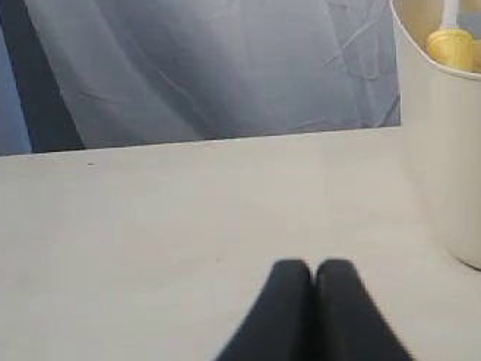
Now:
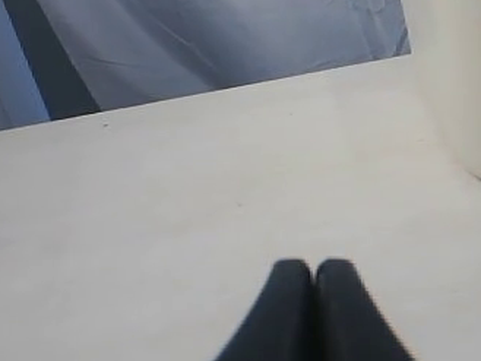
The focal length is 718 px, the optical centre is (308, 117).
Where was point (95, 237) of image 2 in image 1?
[69, 279]
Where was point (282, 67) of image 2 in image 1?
[272, 124]
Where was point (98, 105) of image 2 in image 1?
[83, 143]
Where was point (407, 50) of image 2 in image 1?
[396, 121]
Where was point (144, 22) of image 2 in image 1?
[140, 65]
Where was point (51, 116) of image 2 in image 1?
[35, 148]
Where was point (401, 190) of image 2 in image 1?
[380, 263]
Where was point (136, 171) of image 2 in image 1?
[117, 215]
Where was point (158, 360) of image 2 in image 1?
out of view
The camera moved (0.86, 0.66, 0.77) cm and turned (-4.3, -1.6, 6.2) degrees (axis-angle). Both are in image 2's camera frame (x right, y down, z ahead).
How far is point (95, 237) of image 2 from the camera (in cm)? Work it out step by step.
Match in image 1: (69, 279)
Lens distortion: small
With the camera's turn undone = (69, 279) rotated by (4.3, 1.6, -6.2) degrees = (110, 245)
Disparity in x = 110 - 95 = 15 px
Pixels from centre = 110 - 308 = -198 px
Depth = (focal length · move right - pixels from centre · move ahead) / disparity = (718 · 0.86 - (-198) · 0.77) / 15 = (617.48 - (-152.46)) / 15 = 769.94 / 15 = 51.3 cm
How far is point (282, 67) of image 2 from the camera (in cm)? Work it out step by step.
Match in image 1: (272, 124)
Lens distortion: small
With the camera's turn undone = (272, 124) rotated by (4.3, 1.6, -6.2) degrees = (290, 73)
Disparity in x = 290 - 282 = 8 px, too small to triangulate
Depth by eye ≈ 90.1 cm
